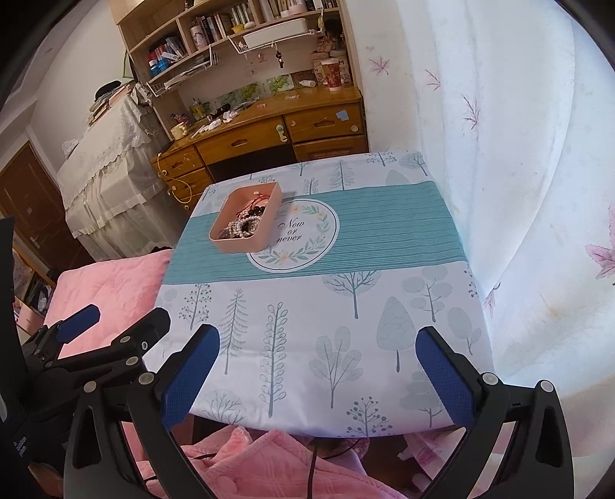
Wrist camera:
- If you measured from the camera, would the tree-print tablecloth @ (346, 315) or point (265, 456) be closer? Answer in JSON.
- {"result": "point (265, 456)"}
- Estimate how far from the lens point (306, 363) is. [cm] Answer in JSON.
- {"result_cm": 32.3}
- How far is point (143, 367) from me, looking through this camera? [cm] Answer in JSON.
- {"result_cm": 7.4}
